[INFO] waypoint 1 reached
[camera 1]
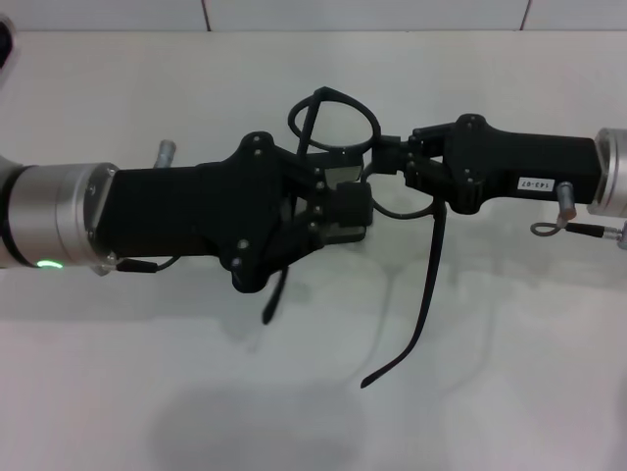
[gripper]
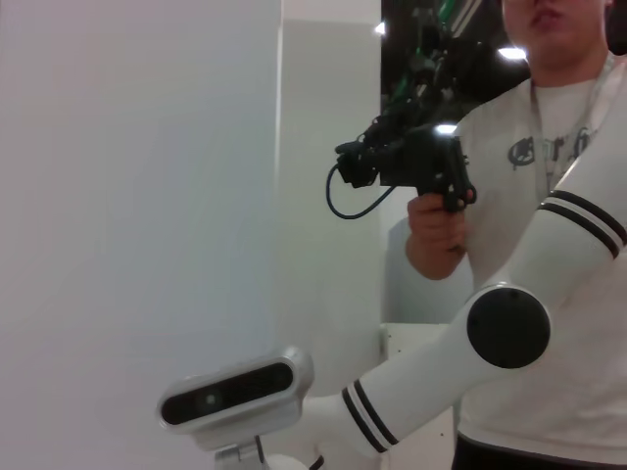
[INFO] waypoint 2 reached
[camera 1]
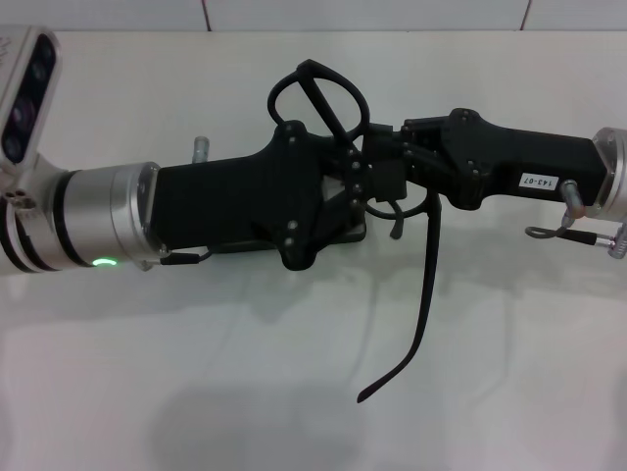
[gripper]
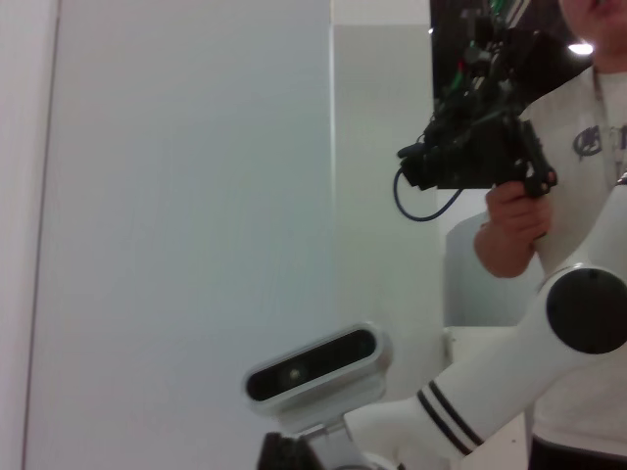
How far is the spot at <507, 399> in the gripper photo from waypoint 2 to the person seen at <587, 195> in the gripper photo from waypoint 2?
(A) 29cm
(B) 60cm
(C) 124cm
B
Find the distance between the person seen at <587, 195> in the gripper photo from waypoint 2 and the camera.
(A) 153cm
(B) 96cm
B
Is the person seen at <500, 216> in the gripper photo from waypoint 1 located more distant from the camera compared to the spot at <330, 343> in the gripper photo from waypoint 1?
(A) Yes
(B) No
B
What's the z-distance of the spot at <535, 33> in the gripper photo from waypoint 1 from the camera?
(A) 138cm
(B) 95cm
B
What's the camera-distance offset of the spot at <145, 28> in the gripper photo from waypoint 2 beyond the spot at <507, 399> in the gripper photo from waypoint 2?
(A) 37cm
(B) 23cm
A
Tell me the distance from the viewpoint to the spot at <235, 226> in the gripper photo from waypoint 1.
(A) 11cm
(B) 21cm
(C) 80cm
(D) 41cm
C
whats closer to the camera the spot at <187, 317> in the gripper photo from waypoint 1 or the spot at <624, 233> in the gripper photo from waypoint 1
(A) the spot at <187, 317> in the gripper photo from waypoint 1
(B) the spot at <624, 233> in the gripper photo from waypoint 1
B
